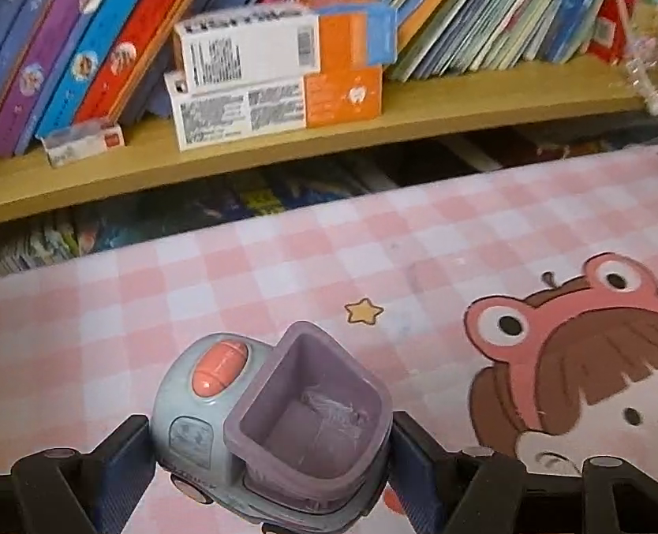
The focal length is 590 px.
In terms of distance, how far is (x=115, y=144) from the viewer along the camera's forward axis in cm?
38.8

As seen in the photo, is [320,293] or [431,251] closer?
[320,293]

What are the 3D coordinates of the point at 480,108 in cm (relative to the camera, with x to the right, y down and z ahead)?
(11.7, -12.1, 43.2)

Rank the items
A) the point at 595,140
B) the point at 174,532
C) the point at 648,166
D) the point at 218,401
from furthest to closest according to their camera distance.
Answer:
the point at 595,140 > the point at 648,166 > the point at 174,532 > the point at 218,401

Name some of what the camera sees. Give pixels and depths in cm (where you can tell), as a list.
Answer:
- wooden bookshelf (271, 152): 39.0 cm
- small toy truck (272, 441)

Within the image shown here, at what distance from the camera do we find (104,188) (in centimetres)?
36.3

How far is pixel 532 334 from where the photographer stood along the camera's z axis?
304 millimetres

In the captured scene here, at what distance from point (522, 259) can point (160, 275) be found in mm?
222

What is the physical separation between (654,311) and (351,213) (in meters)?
0.21

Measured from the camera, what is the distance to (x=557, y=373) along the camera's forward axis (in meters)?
0.28

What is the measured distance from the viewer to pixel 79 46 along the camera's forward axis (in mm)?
363

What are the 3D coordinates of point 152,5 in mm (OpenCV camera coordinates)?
(-118, -182, 366)

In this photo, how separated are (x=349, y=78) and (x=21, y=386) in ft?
0.93

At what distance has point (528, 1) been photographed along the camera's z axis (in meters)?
0.46

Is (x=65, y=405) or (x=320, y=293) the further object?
(x=320, y=293)

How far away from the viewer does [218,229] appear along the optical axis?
1.244 ft

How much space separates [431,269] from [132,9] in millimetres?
264

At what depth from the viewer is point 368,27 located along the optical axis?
0.37 meters
